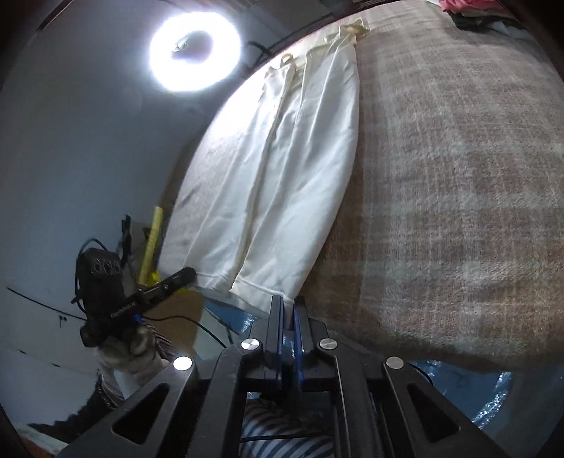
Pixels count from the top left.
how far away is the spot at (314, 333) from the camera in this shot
about 9.0 cm
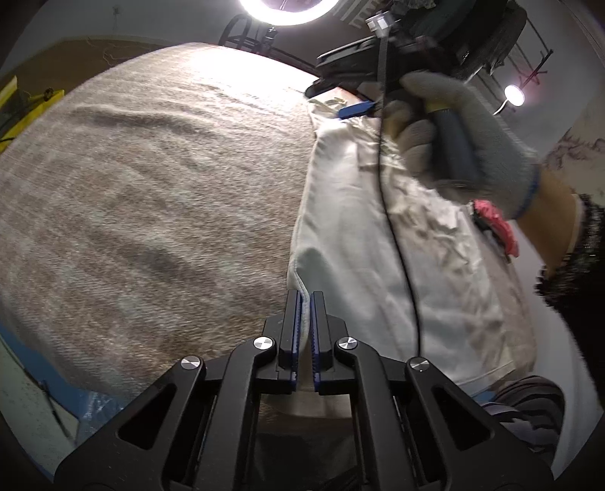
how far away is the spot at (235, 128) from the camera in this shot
about 20.5 cm
